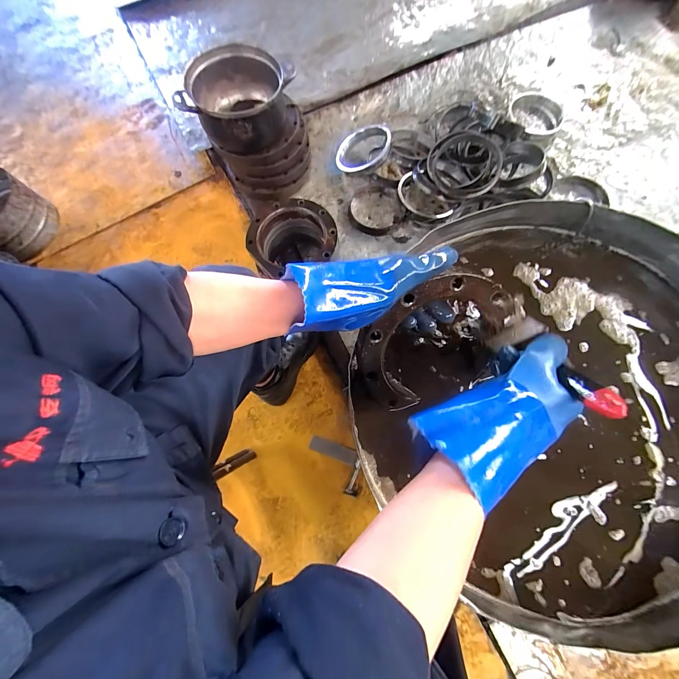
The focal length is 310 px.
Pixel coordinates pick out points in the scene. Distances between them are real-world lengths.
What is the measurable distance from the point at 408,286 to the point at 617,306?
38.2 centimetres

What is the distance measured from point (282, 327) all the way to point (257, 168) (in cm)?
71.4

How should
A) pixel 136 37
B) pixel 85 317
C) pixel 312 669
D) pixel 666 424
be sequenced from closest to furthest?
pixel 312 669 < pixel 85 317 < pixel 666 424 < pixel 136 37

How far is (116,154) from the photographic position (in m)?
1.105

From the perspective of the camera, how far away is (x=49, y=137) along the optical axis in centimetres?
115.2

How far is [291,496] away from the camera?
29.98 inches

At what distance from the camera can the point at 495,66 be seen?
1013mm

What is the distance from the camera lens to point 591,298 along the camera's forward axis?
0.492 m

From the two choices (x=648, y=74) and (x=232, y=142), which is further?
(x=648, y=74)

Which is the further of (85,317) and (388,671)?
(85,317)

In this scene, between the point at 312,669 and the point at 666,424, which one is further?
the point at 666,424

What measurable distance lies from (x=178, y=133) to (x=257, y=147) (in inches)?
19.16

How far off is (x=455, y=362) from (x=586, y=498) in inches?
9.51

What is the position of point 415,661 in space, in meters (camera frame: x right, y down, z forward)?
(0.043, 0.180, 0.175)

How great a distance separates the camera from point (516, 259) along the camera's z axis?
519 mm

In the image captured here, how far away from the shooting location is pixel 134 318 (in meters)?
0.285

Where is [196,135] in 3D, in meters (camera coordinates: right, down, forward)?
(-0.463, -0.662, 1.012)

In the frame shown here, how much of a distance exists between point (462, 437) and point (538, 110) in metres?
1.164

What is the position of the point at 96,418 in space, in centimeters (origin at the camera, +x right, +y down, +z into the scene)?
(-17.9, 5.8, 23.0)

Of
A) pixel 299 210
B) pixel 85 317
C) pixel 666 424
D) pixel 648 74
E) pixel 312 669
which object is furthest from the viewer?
pixel 648 74

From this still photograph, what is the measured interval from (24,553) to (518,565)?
19.70 inches

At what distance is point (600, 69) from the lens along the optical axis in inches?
40.44

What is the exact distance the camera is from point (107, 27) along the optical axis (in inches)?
52.57
